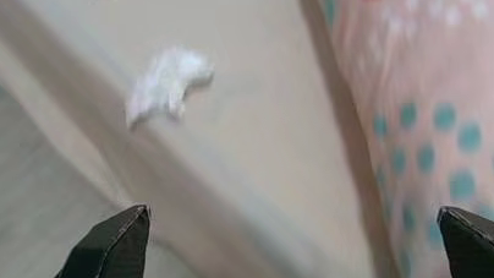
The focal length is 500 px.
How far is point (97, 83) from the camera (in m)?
0.444
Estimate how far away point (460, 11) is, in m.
0.268
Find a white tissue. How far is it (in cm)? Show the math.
Pixel: (176, 70)
Edges: (140, 120), (196, 52)
Span in pixels = √((196 − 140)² + (120 − 52)²) = 88 px
Actual span ≈ 7.2 cm
Depth = focal length × actual span / span in pixels = 500 × 7.2 / 88 = 40.9 cm
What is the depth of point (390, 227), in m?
0.277
